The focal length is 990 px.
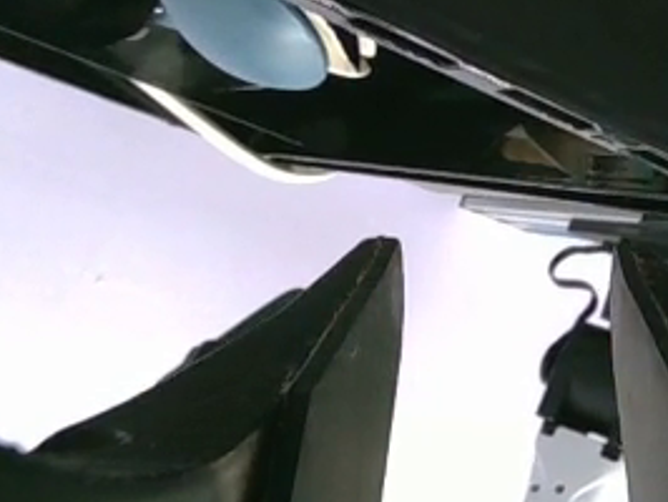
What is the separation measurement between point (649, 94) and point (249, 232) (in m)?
0.770

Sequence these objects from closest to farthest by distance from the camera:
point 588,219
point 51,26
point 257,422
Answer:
1. point 257,422
2. point 51,26
3. point 588,219

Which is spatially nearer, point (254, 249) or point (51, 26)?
point (51, 26)

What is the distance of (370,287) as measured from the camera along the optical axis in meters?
0.119

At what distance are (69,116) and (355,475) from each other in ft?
2.628

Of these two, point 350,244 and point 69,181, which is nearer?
point 69,181

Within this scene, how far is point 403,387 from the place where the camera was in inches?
38.34

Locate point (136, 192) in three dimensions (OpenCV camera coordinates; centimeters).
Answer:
(-16.5, -5.3, 88.9)

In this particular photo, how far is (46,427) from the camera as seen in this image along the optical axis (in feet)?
2.938

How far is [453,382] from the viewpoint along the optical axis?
0.987 meters

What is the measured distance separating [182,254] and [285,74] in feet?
2.322

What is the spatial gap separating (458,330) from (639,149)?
830mm

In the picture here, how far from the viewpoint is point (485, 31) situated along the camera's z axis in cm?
14.6

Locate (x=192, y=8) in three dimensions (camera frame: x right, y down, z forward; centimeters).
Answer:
(-2.9, -5.0, 20.6)

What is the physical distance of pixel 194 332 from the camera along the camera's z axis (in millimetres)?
916

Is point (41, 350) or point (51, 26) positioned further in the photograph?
point (41, 350)

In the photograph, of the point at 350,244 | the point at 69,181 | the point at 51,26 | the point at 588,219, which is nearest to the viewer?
the point at 51,26

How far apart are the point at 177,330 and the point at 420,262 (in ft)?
0.755

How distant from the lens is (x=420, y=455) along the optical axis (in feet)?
3.234

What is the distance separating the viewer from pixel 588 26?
0.507 ft

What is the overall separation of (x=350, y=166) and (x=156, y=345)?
0.584 meters

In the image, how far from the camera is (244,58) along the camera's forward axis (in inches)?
8.25

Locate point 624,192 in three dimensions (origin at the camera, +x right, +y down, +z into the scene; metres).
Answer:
(0.064, -0.013, 0.211)
